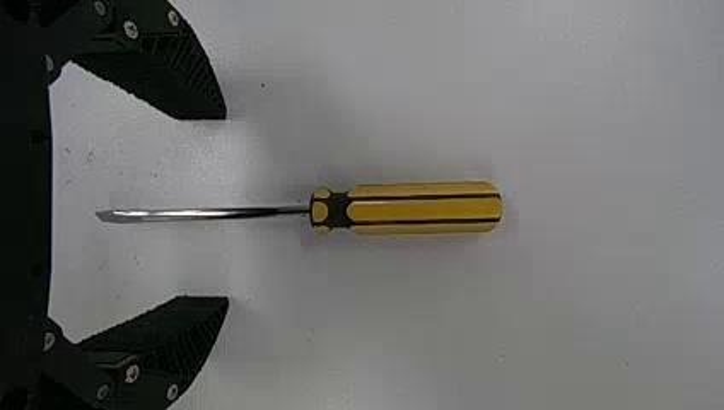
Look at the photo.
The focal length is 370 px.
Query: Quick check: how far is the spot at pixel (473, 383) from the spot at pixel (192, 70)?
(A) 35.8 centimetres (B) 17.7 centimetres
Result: (B)
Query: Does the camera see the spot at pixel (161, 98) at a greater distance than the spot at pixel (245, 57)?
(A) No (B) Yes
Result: (A)
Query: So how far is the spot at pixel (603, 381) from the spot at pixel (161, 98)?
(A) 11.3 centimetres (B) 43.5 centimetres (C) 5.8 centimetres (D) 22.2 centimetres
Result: (D)
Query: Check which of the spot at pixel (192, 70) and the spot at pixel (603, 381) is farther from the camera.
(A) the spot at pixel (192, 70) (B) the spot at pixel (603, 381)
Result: (B)
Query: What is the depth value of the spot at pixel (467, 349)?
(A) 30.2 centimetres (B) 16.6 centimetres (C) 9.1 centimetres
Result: (B)
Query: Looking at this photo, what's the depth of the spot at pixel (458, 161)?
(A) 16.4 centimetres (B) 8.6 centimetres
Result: (A)
